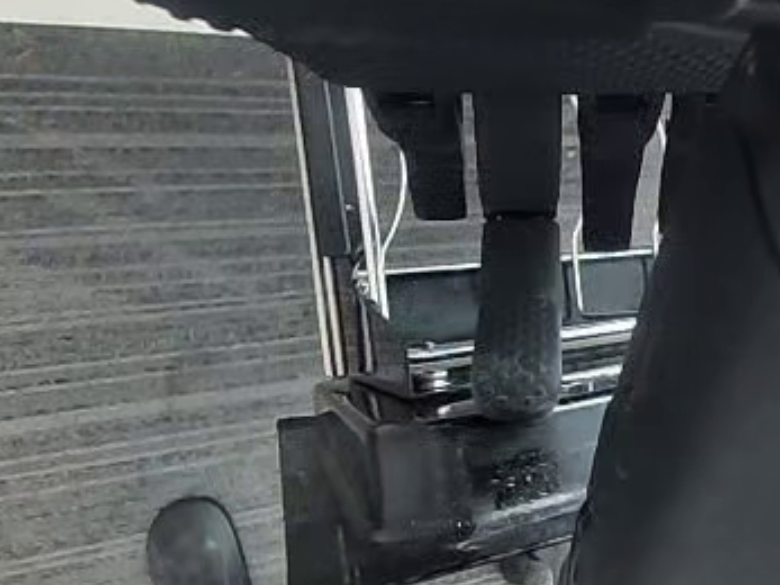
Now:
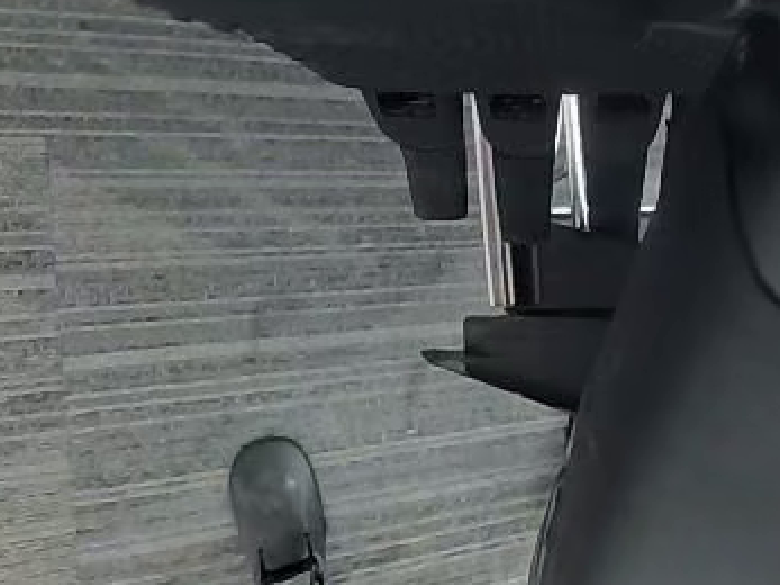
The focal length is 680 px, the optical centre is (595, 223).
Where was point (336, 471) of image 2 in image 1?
[260, 529]
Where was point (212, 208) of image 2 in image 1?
[123, 263]
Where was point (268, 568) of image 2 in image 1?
out of view
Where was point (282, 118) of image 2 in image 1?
[196, 168]
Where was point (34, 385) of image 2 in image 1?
out of view
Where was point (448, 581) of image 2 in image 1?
out of view
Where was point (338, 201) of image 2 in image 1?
[257, 250]
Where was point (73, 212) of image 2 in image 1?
out of view
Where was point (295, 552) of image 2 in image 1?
out of view
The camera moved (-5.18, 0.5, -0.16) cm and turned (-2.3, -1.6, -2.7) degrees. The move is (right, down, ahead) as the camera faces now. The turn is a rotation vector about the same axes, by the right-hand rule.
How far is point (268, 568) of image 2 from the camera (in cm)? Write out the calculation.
Match in image 1: out of view, so can't triangulate
Depth ≈ 54.4 cm
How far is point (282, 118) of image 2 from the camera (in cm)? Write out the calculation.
Match in image 1: (196, 168)
Lens distortion: small
With the camera's turn undone = (196, 168) rotated by (2.3, 1.6, 2.7) degrees = (223, 123)
Disparity in x = 223 - 282 = -59 px
Pixels from centre = 223 - 595 = -372 px
Depth = (focal length × move right - pixels from centre × move ahead) / disparity = (680 × (-5.18) - (-372) × (-0.16)) / (-59) = (-3522.4 - 59.52) / (-59) = -3581.92 / (-59) = 60.7 cm
